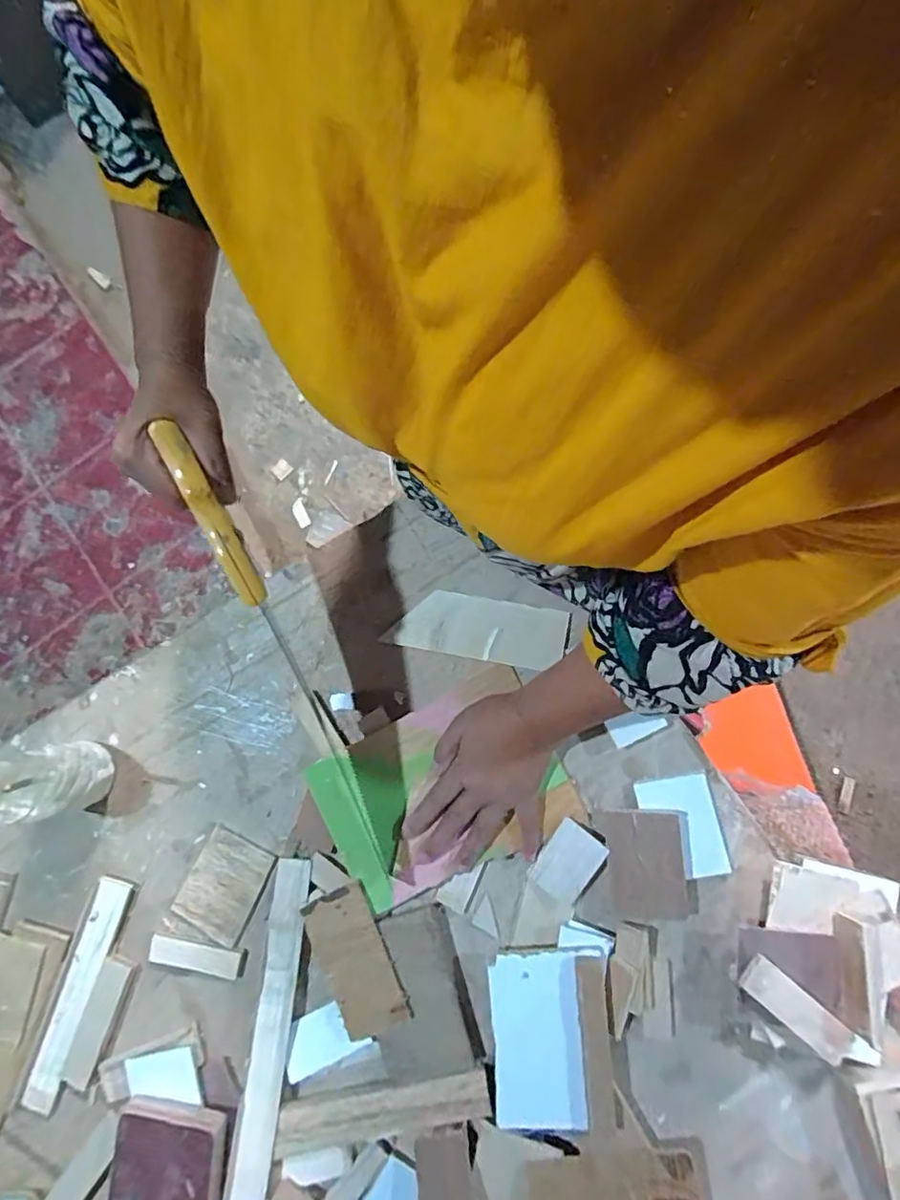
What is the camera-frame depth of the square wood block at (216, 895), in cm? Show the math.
Edge pixels: (248, 840), (199, 934)
Actual size across the line of sight ≈ 10.1 cm
Size in pixels = √((248 - 199)² + (934 - 840)²) = 106 px
Focal length ≈ 540 px
Distance from the camera = focal length × actual size / size in pixels = 540 × 10.1 / 106 = 51.5 cm
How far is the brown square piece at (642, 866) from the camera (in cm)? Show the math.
Edge pixels: (642, 811), (642, 922)
Actual size across the line of sight ≈ 9.9 cm
Size in pixels = 922 - 811 = 111 px
Distance from the camera = focal length × actual size / size in pixels = 540 × 9.9 / 111 = 48.2 cm
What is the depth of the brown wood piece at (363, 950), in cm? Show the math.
Edge pixels: (324, 895), (384, 1033)
Actual size across the line of sight ≈ 13.3 cm
Size in pixels = √((384 - 324)² + (1033 - 895)²) = 150 px
Distance from the camera = focal length × actual size / size in pixels = 540 × 13.3 / 150 = 47.9 cm
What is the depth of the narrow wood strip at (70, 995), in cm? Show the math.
Edge pixels: (118, 878), (29, 1112)
Actual size across the line of sight ≈ 23.2 cm
Size in pixels = √((118 - 29)² + (1112 - 878)²) = 250 px
Distance from the camera = focal length × actual size / size in pixels = 540 × 23.2 / 250 = 50.1 cm
